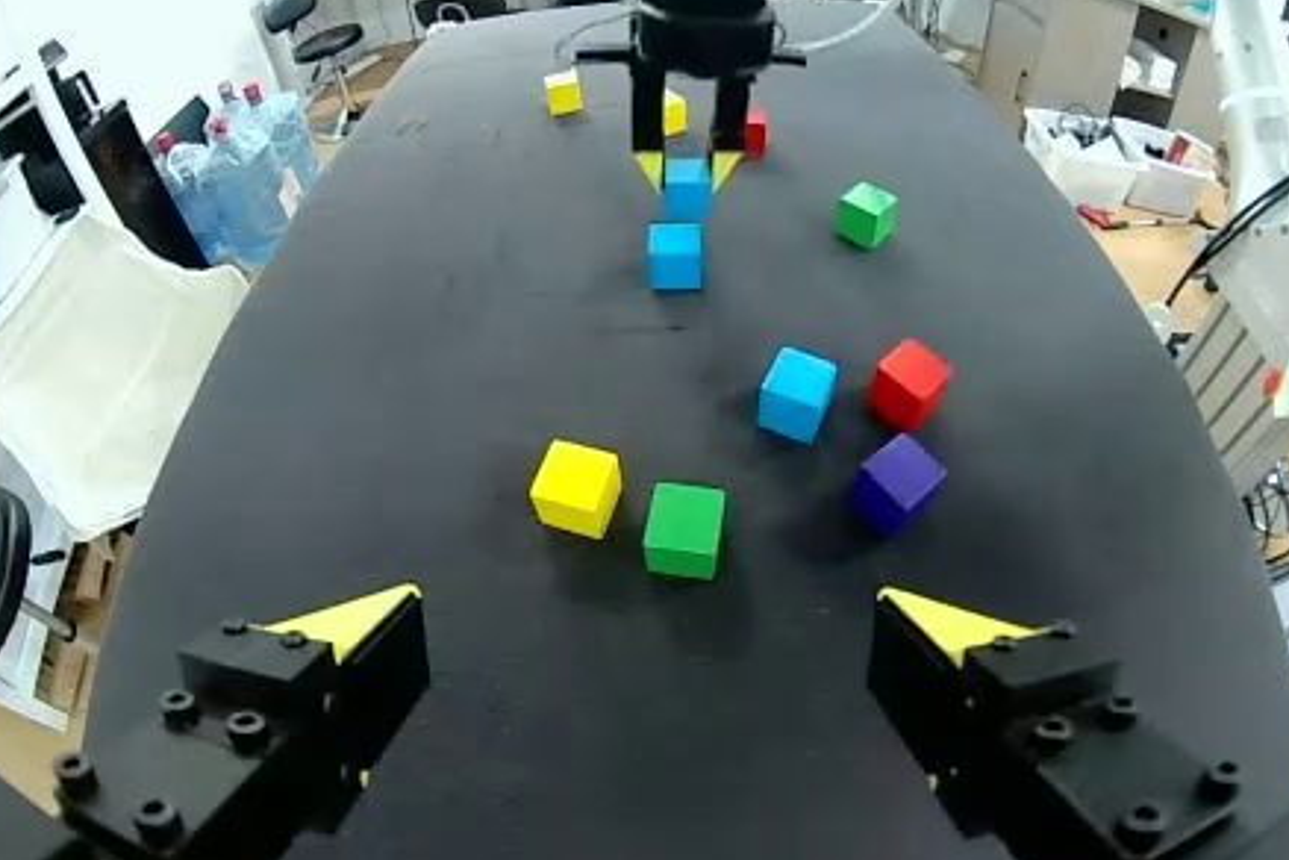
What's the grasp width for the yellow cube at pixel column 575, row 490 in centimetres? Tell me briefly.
Somewhere near 3.6 centimetres.

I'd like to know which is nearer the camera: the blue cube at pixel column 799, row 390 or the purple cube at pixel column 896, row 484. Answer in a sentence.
The purple cube is closer to the camera.

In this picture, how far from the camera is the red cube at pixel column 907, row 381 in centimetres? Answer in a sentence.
It's 28.6 centimetres away.

